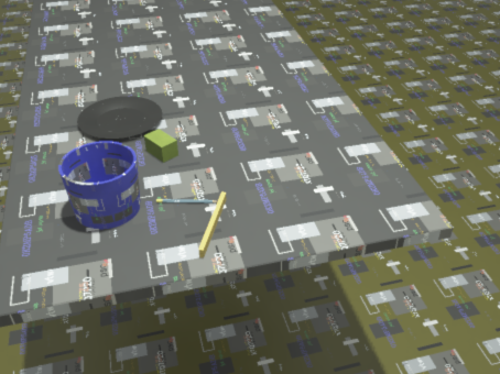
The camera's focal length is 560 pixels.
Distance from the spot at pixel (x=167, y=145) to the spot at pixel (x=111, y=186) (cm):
24.5 cm
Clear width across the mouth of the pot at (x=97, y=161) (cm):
13.2 cm
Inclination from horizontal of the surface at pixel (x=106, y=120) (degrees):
0 deg
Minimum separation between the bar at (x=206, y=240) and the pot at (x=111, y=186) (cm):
15.2 cm
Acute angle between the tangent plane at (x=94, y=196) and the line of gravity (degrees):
3 deg
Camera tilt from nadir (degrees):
52 deg
